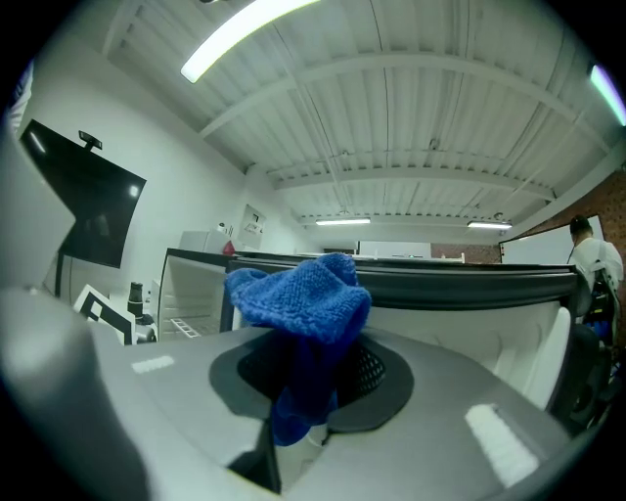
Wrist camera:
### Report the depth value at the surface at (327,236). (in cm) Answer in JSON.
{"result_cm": 410.2}

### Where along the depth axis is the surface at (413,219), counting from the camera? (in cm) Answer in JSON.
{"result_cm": 302.5}

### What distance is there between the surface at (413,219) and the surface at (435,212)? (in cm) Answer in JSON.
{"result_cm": 53.2}

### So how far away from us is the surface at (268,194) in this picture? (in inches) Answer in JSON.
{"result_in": 100.1}

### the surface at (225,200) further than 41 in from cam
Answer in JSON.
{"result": true}

